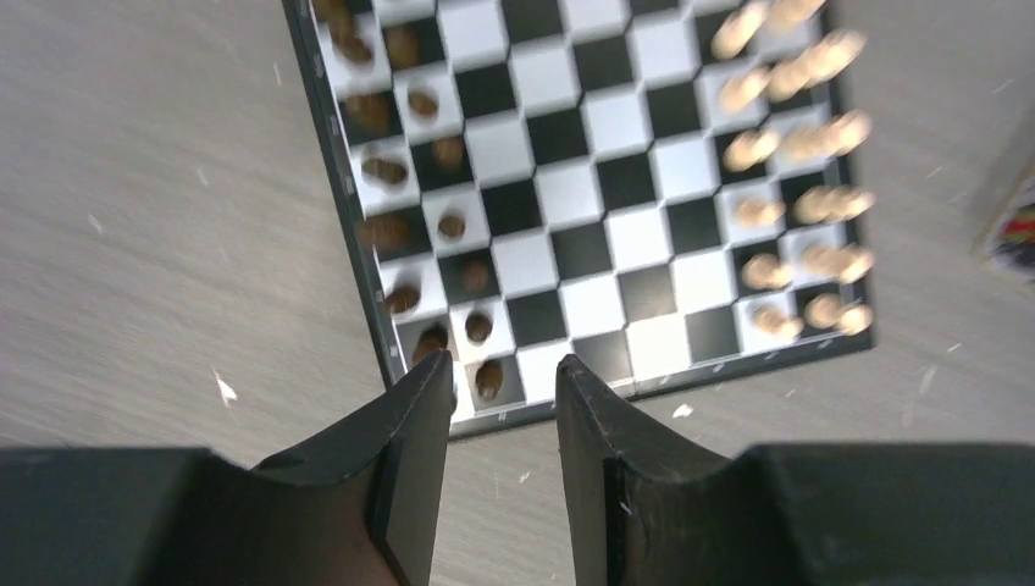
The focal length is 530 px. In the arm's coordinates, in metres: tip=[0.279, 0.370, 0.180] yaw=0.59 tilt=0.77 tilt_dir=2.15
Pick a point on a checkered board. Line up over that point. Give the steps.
Checkered board: pixel (595, 192)
Spot straight below the gripper: (504, 304)
Error right in the picture ≈ 0.050 m
Error up in the picture ≈ 0.063 m
Picture right, in the arm's axes = (cos(yaw), sin(yaw)) = (cos(0.59), sin(0.59)) = (0.831, 0.556)
Picture up, in the arm's axes = (-sin(yaw), cos(yaw)) = (-0.556, 0.831)
Move = error right * picture right + error up * picture up = 0.050 * (0.831, 0.556) + 0.063 * (-0.556, 0.831) = (0.007, 0.080) m
Target = tip + move = (0.279, 0.370) + (0.007, 0.080) = (0.286, 0.450) m
Distance to move = sqrt(0.007^2 + 0.080^2) = 0.080 m
Lined up before moving (within 0.02 m)? 0.080 >= 0.02, so no
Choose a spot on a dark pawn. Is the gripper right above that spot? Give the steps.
Dark pawn: pixel (490, 372)
Spot straight below the gripper: (504, 304)
Error right in the picture ≈ -0.008 m
Error up in the picture ≈ -0.039 m
Picture right, in the arm's axes = (cos(yaw), sin(yaw)) = (cos(0.59), sin(0.59)) = (0.831, 0.556)
Picture up, in the arm's axes = (-sin(yaw), cos(yaw)) = (-0.556, 0.831)
Move = error right * picture right + error up * picture up = -0.008 * (0.831, 0.556) + (-0.039) * (-0.556, 0.831) = (0.015, -0.037) m
Target = tip + move = (0.279, 0.370) + (0.015, -0.037) = (0.294, 0.333) m
Distance to move = sqrt(0.015^2 + (-0.037)^2) = 0.040 m
Lined up (within 0.02 m)? 0.040 >= 0.02, so no
